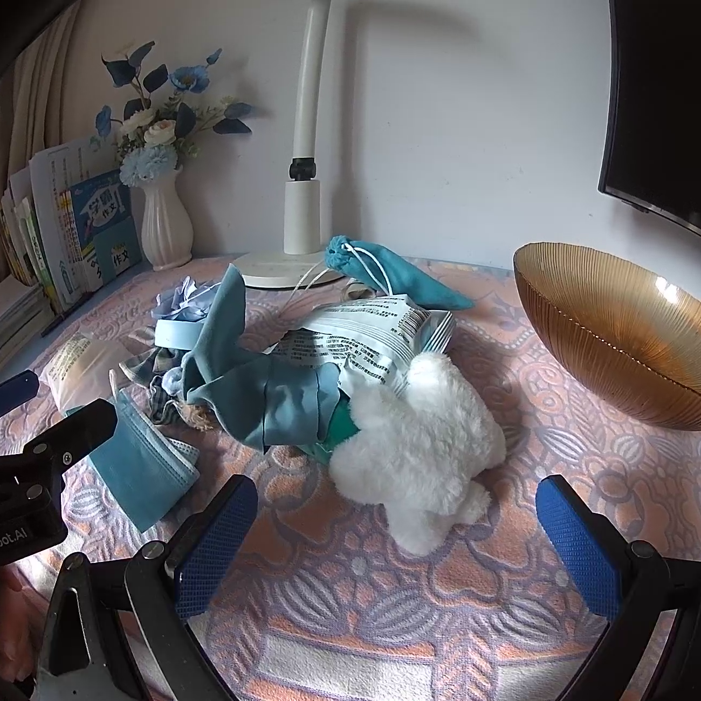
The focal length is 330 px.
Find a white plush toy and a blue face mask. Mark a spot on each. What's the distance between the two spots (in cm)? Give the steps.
White plush toy: pixel (418, 448), depth ≈ 13.7 cm
Blue face mask: pixel (146, 468), depth ≈ 14.2 cm
Offset across the image ≈ 14.8 cm
Depth offset = 14.2 - 13.7 = 0.5 cm
Distance = √(offset across the image² + depth offset²) = √(14.8² + 0.5²) = 14.8 cm
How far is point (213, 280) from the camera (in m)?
0.37
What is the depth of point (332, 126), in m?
0.36
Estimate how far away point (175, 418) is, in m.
0.19
